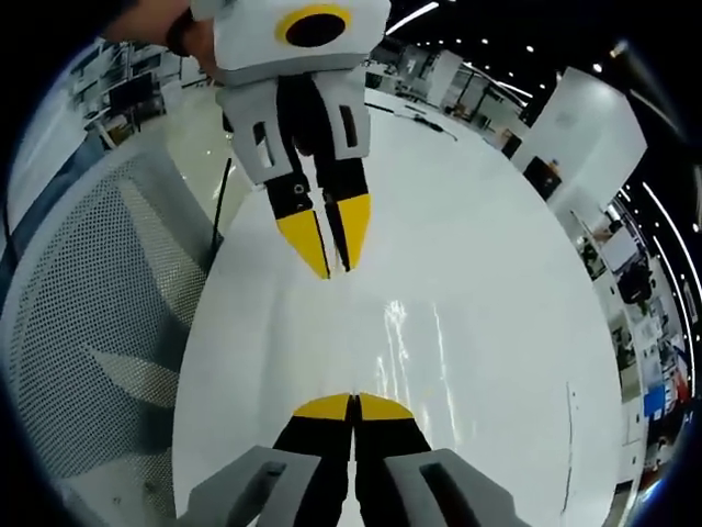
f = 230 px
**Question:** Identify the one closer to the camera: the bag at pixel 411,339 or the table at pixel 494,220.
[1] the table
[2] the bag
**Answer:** 2

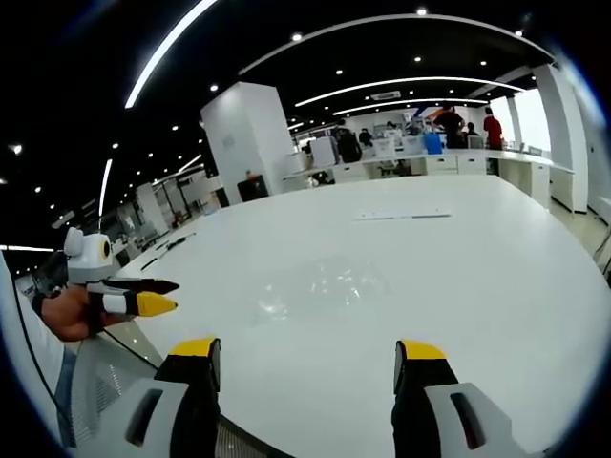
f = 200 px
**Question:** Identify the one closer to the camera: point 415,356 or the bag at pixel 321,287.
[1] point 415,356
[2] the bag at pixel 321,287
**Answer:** 1

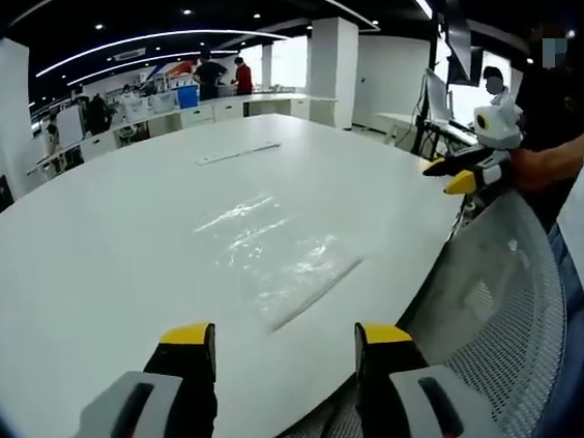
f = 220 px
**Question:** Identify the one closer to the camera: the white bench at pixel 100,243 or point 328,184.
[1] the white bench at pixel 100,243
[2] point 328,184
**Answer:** 1

